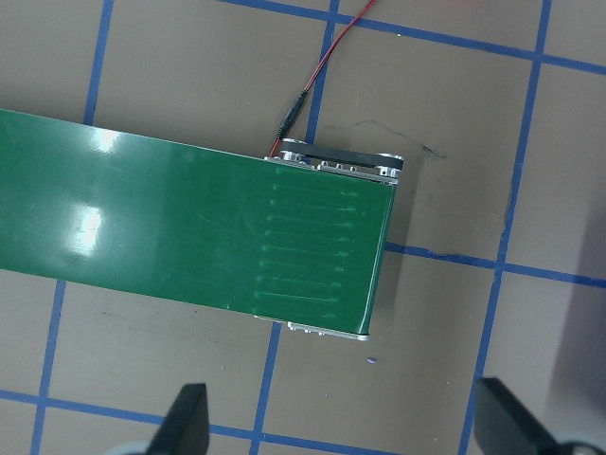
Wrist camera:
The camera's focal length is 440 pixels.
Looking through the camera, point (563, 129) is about 49.9 cm away.
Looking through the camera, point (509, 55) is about 49.3 cm away.
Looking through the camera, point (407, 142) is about 49.4 cm away.
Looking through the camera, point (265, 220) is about 42.2 cm away.
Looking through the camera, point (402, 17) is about 48.7 cm away.
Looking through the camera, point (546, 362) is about 51.1 cm away.
